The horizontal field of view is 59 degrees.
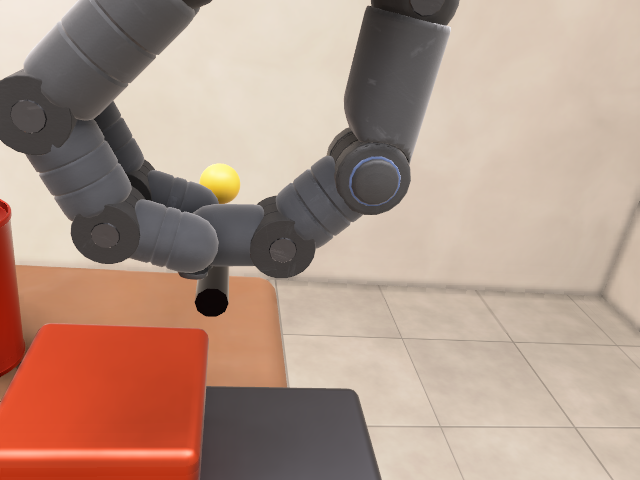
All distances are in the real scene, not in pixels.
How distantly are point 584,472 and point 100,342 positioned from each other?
4.786 ft

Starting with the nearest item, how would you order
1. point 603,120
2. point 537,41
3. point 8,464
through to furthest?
1. point 8,464
2. point 537,41
3. point 603,120

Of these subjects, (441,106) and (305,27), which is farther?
(441,106)

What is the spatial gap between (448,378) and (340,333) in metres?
0.351

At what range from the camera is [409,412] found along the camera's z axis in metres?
1.489

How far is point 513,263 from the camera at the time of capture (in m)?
2.124

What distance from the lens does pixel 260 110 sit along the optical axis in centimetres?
175.1

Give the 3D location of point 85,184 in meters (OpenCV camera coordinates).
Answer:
(-0.071, -0.017, 0.173)

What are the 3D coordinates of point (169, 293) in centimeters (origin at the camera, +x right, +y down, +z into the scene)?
(-10.9, 3.9, 41.2)

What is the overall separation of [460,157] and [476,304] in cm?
53.8

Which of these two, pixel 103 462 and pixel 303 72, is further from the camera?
pixel 303 72

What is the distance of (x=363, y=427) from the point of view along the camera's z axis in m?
0.277

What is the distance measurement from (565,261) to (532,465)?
0.992 m

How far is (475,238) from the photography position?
6.741 feet

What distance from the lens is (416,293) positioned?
6.788ft

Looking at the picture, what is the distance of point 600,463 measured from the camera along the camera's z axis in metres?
1.415

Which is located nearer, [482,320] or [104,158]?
[104,158]

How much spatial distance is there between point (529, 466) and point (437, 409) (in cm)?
25.7

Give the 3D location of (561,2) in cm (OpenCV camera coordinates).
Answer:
(73.2, -72.0, 172.7)

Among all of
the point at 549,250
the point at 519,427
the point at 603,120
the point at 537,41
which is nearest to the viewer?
the point at 519,427

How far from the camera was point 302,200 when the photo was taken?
204 millimetres

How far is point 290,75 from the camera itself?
1.716 m

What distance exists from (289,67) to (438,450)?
1.141 m
